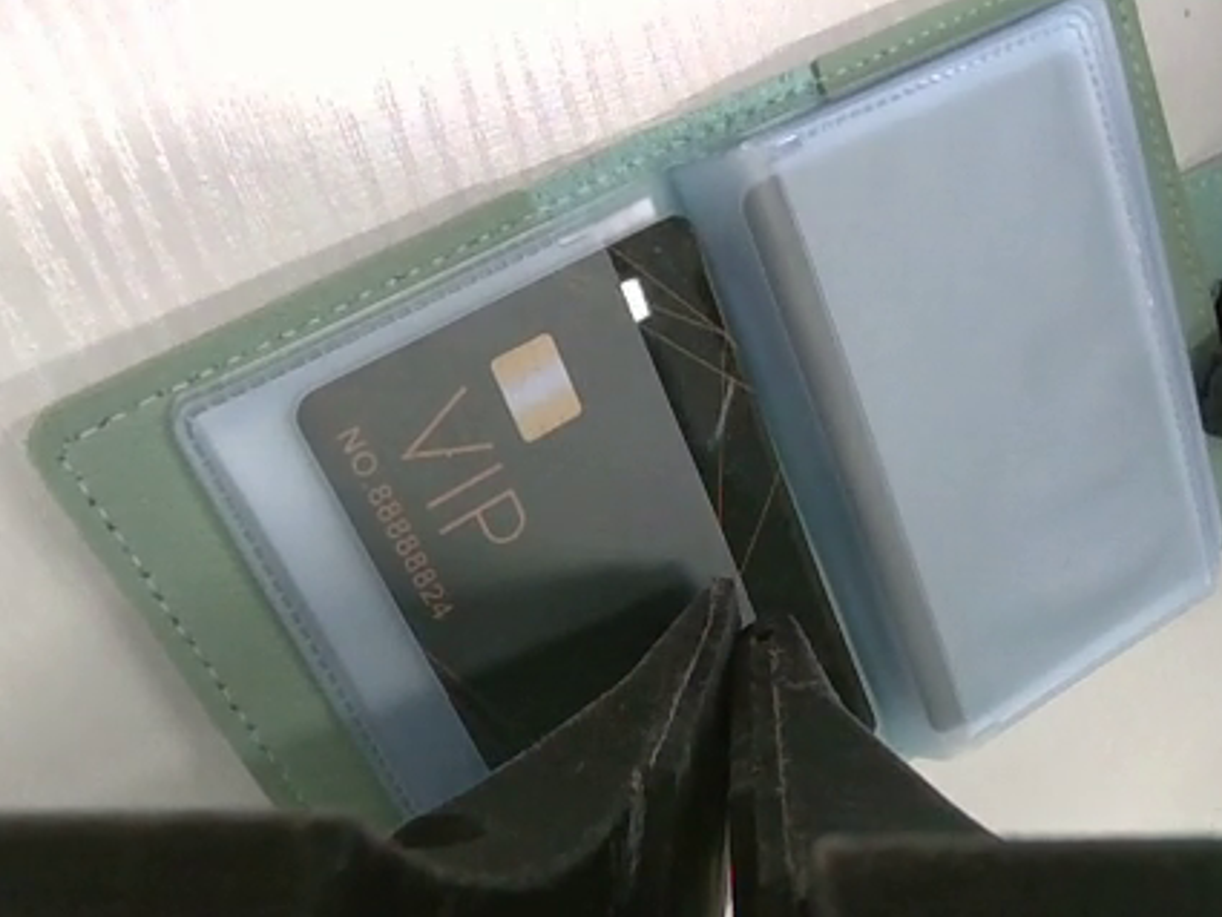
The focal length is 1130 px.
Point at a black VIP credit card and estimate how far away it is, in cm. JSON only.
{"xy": [550, 469], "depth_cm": 13.6}
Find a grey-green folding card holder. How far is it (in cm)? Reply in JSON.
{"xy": [116, 449], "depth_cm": 11.5}
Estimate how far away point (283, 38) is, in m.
0.119
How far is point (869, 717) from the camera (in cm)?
17.1
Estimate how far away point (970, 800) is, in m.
0.193
